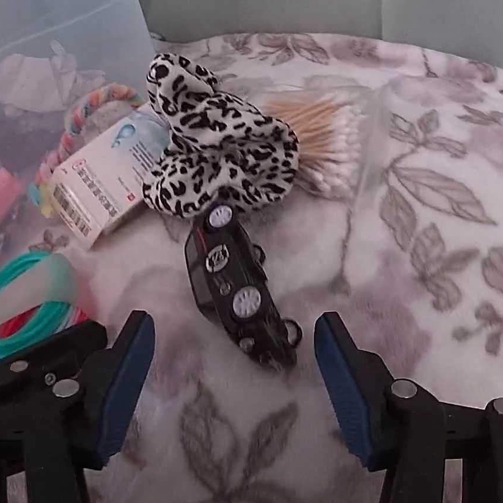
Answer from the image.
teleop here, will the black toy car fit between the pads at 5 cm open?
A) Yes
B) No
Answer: A
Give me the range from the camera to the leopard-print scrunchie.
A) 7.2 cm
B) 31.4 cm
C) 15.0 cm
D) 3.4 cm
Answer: C
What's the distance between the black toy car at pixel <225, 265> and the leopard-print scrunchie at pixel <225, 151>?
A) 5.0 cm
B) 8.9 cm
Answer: A
